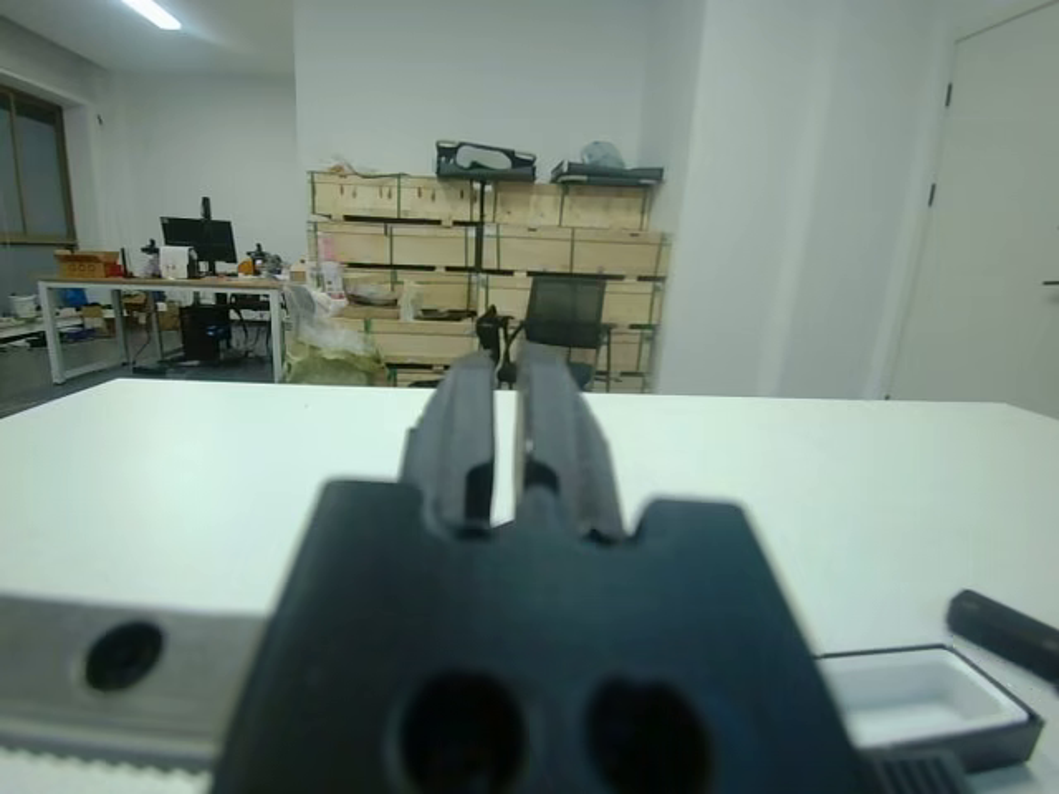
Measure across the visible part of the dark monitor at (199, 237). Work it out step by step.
Actual size ≈ 28.4 cm
Edges: (198, 258), (200, 219)
Size in pixels = √((200 - 198)² + (258 - 219)²) = 39 px
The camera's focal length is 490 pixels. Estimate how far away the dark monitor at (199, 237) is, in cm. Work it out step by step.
Depth = focal length × actual size / size in pixels = 490 × 28.4 / 39 = 356.8 cm
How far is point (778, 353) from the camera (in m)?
2.635
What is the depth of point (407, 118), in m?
3.175
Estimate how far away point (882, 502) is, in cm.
41.7
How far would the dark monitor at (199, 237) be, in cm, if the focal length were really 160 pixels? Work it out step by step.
Depth = focal length × actual size / size in pixels = 160 × 28.4 / 39 = 116.5 cm
